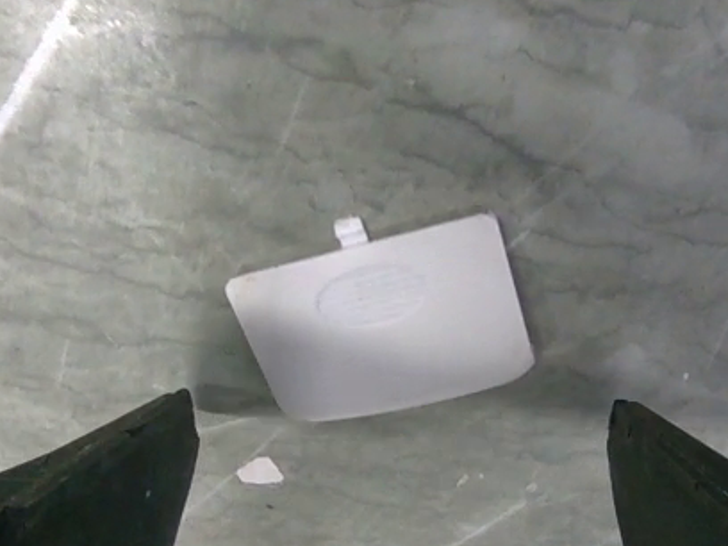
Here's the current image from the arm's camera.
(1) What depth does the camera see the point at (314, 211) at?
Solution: Around 13.2 cm.
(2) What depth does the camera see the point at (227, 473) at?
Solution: Around 17.0 cm.
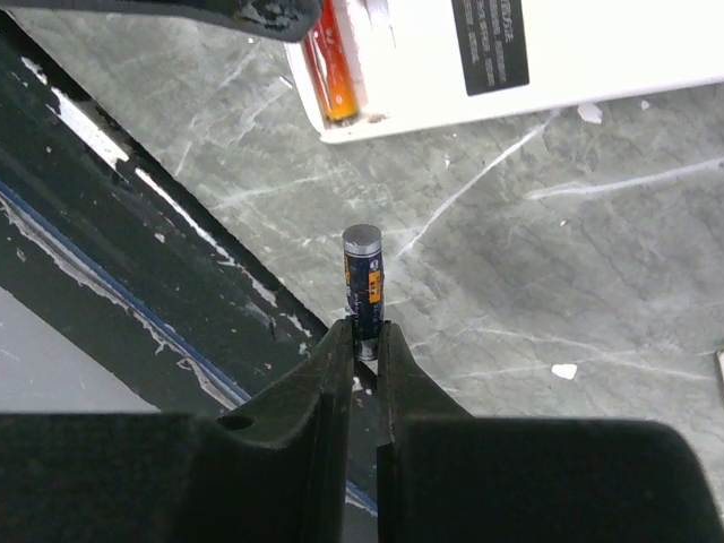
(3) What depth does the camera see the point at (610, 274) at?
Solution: Around 17.2 cm.
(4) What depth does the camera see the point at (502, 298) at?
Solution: Around 18.9 cm.
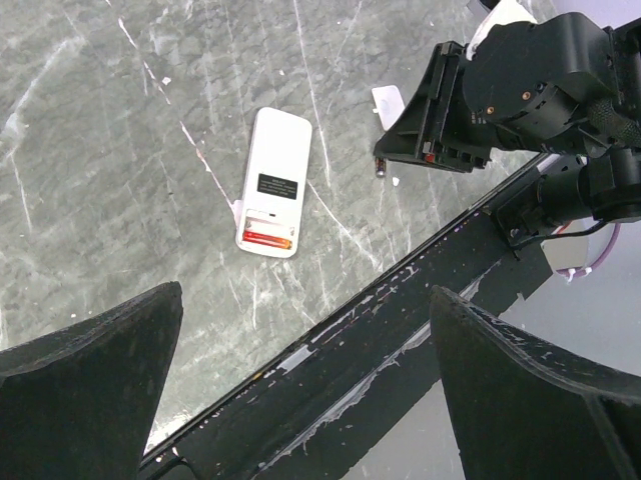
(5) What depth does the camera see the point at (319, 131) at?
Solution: Around 43.4 cm.
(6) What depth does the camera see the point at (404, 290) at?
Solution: Around 44.7 cm.
